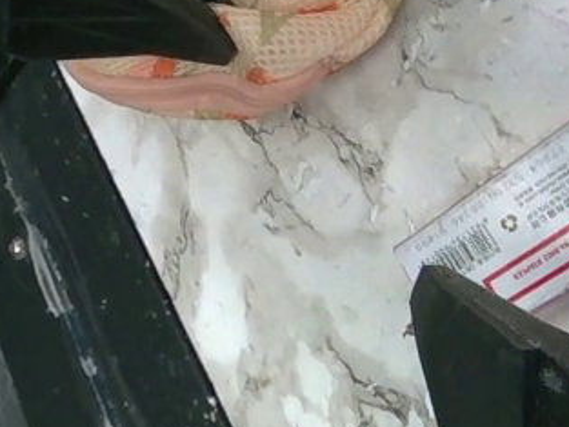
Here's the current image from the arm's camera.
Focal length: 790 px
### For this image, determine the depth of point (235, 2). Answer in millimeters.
278

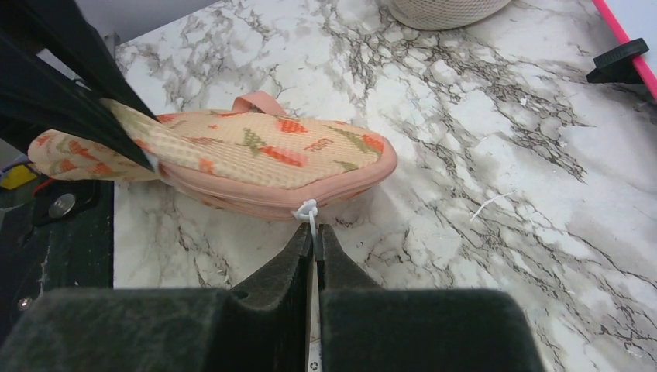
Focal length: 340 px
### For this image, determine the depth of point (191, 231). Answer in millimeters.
300

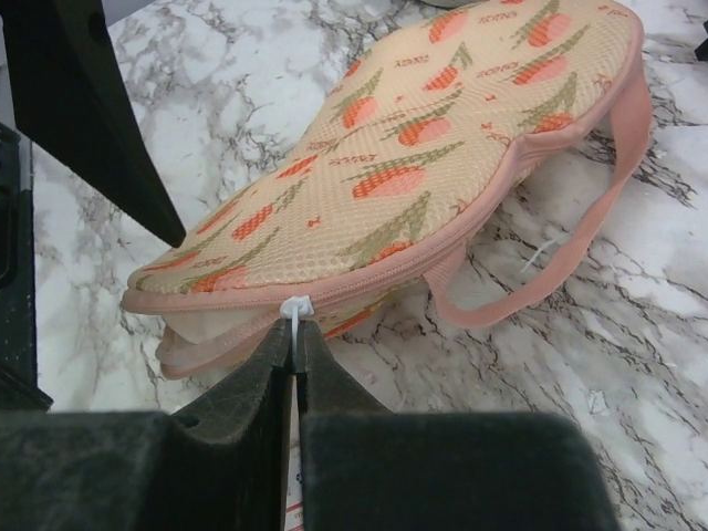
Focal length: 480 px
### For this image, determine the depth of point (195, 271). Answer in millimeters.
167

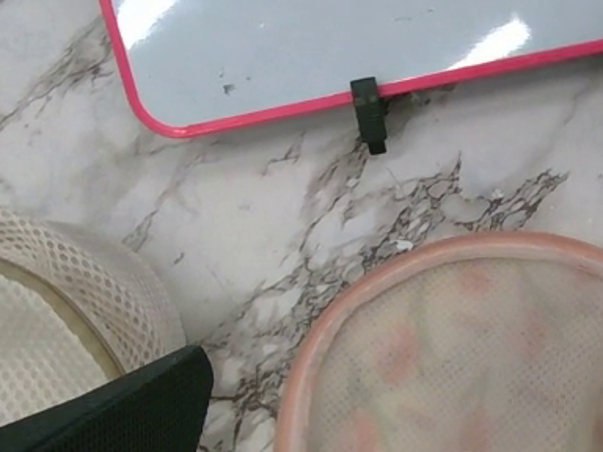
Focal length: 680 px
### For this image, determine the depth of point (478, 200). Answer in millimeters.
348

